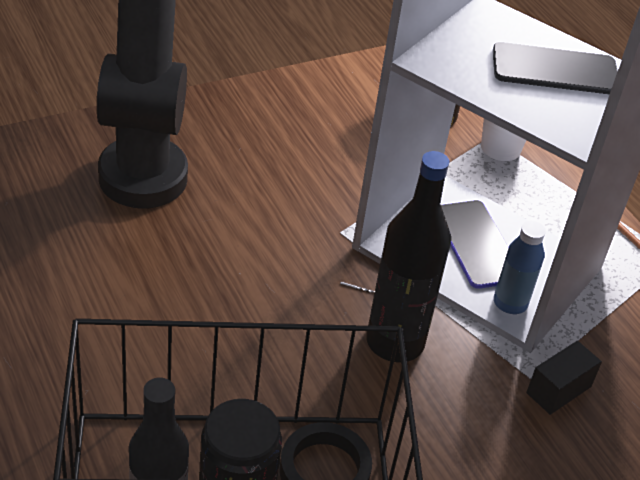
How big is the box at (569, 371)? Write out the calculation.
Actual span ~ 9.1 cm
Edge pixels: (532, 398), (594, 355)
Span in the image = sqrt((594 - 532)**2 + (398 - 355)**2) = 75 px
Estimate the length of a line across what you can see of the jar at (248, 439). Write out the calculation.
Actual span ~ 8.2 cm
Edge pixels: (201, 439), (281, 439)
Span in the image = 281 - 201 = 80 px
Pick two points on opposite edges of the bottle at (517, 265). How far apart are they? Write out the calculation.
Actual span ~ 4.6 cm
Edge pixels: (504, 261), (539, 273)
Span in the image = sqrt((539 - 504)**2 + (273 - 261)**2) = 37 px
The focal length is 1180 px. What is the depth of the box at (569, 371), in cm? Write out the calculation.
Depth = focal length * actual span / span in the image = 1180 * 9.1 / 75 = 143.2 cm
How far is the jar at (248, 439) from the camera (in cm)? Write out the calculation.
Depth = focal length * actual span / span in the image = 1180 * 8.2 / 80 = 121.0 cm
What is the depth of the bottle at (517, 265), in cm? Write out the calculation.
Depth = focal length * actual span / span in the image = 1180 * 4.6 / 37 = 146.7 cm
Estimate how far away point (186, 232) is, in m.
1.595
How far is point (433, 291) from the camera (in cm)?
139.3
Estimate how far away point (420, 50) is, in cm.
140.2
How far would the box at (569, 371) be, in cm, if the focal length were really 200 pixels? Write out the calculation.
Depth = focal length * actual span / span in the image = 200 * 9.1 / 75 = 24.3 cm
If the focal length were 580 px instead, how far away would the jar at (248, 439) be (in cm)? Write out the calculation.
Depth = focal length * actual span / span in the image = 580 * 8.2 / 80 = 59.5 cm
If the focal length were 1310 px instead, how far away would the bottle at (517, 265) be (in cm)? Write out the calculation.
Depth = focal length * actual span / span in the image = 1310 * 4.6 / 37 = 162.9 cm
